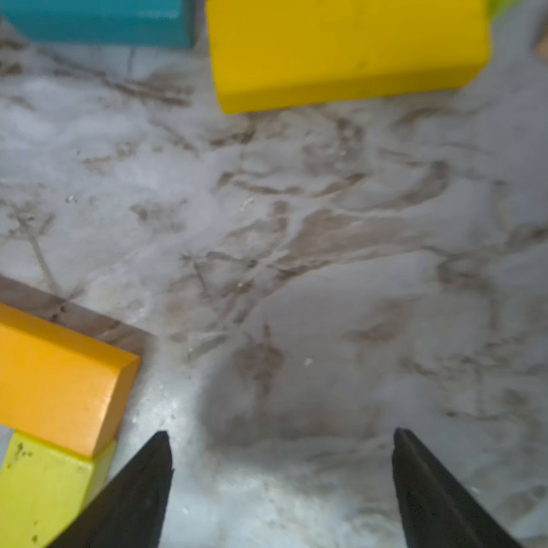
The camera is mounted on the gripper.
1. Measure the sideways offset of the orange bar @ 28,370 from the jaws.
I'd say 8.2 centimetres left.
2. Moving forward 2.8 centimetres along where it's aimed, does the hand stay short of the orange bar @ 28,370? (Y/N)
N
